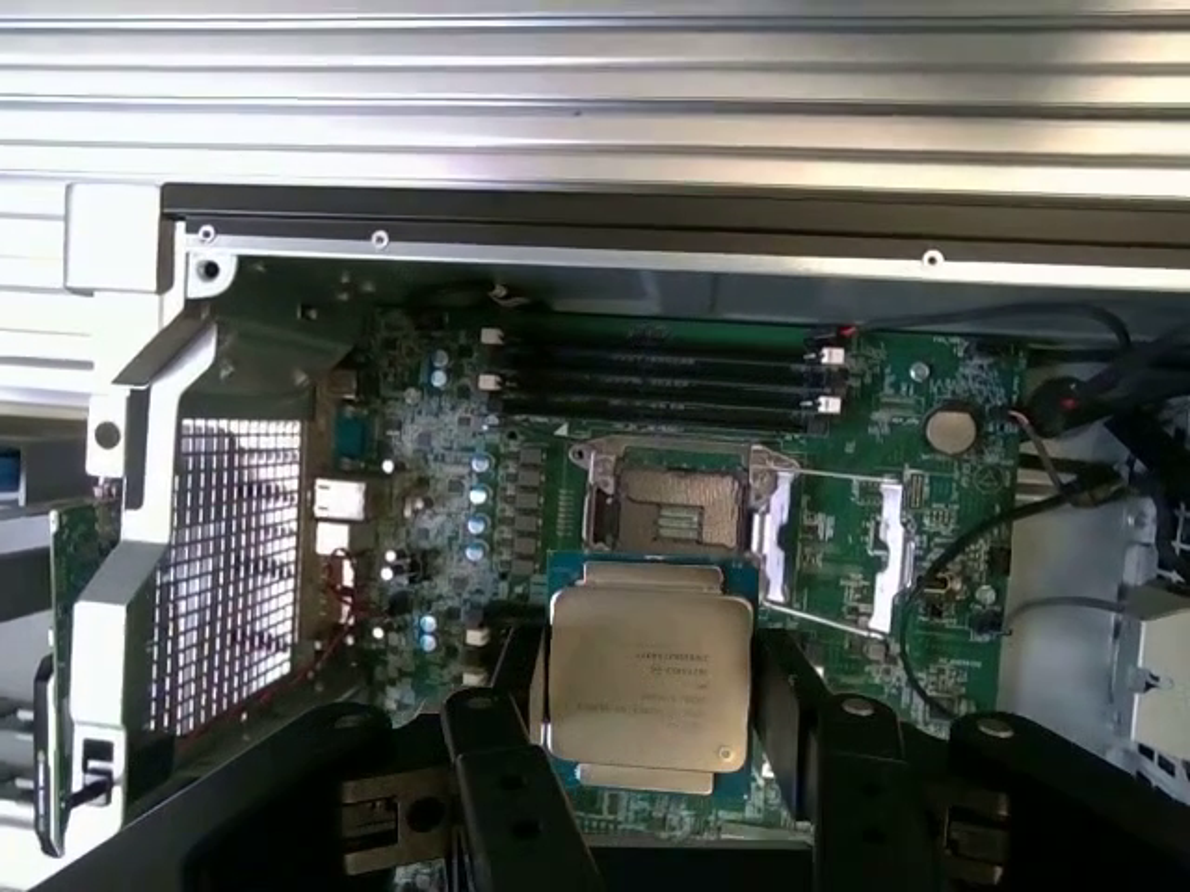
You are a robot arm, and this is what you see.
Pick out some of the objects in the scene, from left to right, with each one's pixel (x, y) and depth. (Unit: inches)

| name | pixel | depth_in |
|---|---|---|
| green expansion card | [82, 532] | 12.3 |
| black cable | [97, 788] | 8.2 |
| green expansion card | [517, 446] | 13.5 |
| metal CPU socket | [651, 510] | 13.1 |
| metal CPU socket | [657, 677] | 5.5 |
| black cable | [912, 595] | 11.9 |
| black cable | [1112, 322] | 8.9 |
| black cable | [1138, 359] | 9.4 |

